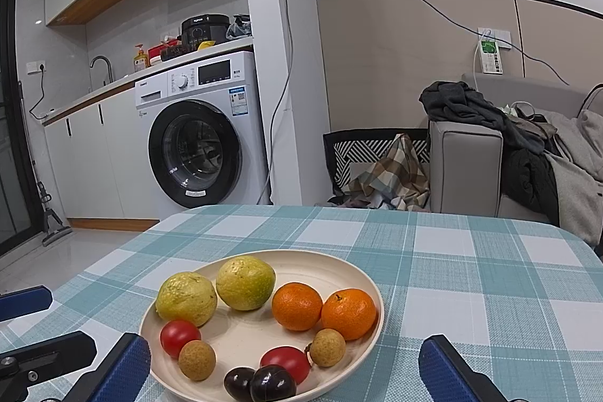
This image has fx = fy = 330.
- Looking at the large orange at pixel [297, 304] and the brown round fruit at pixel [196, 359], which would measure shorter in length if you took a ruler to it?
= brown round fruit
- Is the brown round fruit at pixel [196, 359] positioned on the right or on the left of the large orange at pixel [297, 304], as seen in the image?
= left
- Seen in the photo, is the tomato at pixel [288, 357] positioned left or right of the brown round fruit at pixel [196, 359]?
= right
- How do I get the cream plate at pixel [241, 338] to the location of the brown round fruit at pixel [196, 359]? Answer in camera directions: left/right, up/down, forward/back. I need it in centimetres. Positive means right and down and forward.
= [-2.4, 0.3, -4.9]
